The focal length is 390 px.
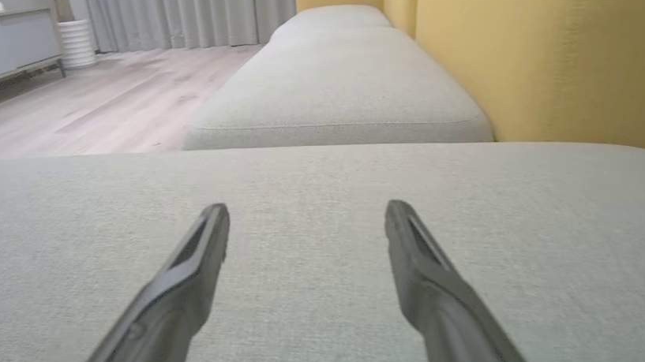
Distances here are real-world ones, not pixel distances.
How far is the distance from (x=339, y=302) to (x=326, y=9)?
2.496 m

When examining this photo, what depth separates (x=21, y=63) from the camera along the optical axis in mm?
2481

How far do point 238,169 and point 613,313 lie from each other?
12.82 inches

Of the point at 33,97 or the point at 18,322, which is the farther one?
the point at 33,97

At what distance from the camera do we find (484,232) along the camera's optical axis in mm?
299

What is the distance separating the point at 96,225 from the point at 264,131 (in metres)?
0.389

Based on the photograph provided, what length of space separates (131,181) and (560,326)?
1.268ft

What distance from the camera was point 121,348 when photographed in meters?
0.063

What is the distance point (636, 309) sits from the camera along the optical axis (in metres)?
0.233

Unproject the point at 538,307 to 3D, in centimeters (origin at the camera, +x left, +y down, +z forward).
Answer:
(-12.7, 7.5, 23.5)

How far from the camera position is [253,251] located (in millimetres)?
280

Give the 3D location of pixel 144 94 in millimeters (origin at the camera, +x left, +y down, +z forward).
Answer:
(1071, -522, 2276)

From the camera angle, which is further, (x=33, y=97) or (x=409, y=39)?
(x=33, y=97)

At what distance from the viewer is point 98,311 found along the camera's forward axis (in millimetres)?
236

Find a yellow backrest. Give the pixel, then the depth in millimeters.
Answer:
(585, 18), 525 millimeters

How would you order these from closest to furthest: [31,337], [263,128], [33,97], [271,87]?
[31,337] → [263,128] → [271,87] → [33,97]

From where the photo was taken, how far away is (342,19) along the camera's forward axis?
198.2 cm

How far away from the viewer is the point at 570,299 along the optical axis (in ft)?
0.789
